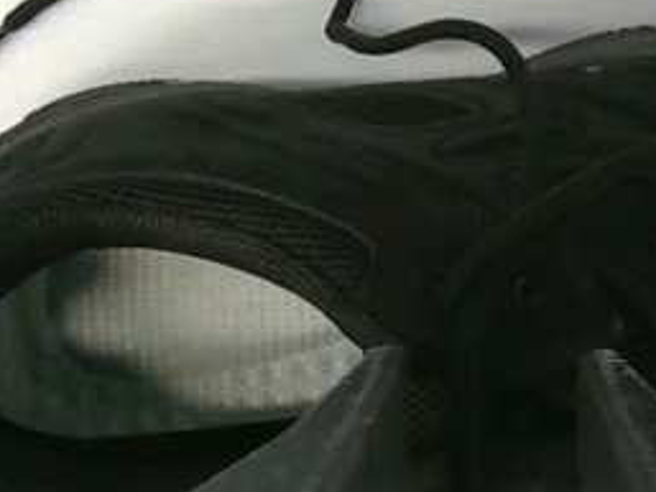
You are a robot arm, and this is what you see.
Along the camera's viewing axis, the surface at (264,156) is 18.2 cm out.
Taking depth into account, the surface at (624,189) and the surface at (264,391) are 9.2 cm apart.
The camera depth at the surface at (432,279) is 16.2 cm.
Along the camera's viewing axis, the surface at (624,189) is 18.0 cm out.
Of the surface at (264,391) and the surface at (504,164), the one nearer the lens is the surface at (504,164).
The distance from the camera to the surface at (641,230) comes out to 17.5 cm.
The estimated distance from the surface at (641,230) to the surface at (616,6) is 9.3 cm.
